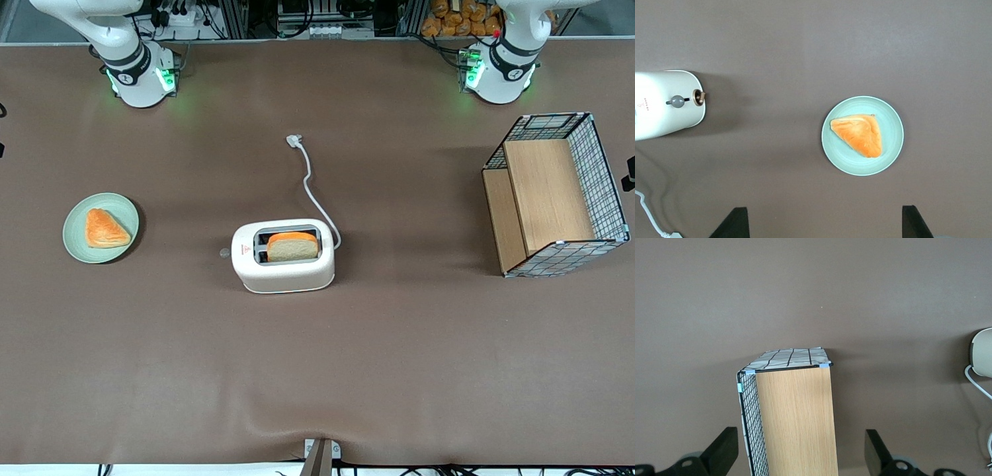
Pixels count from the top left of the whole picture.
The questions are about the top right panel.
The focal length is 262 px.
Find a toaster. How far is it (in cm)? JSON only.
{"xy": [662, 109], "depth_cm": 48.1}
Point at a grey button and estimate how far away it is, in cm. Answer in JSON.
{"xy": [676, 102], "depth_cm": 49.1}
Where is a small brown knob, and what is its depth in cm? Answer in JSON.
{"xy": [699, 96], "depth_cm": 59.3}
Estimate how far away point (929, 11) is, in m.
0.61
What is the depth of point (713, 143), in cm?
65.1
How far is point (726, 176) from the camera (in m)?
0.67
